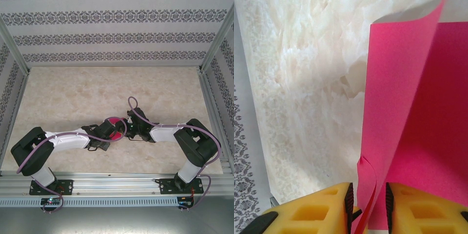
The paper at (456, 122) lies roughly five centimetres from the fingertips.
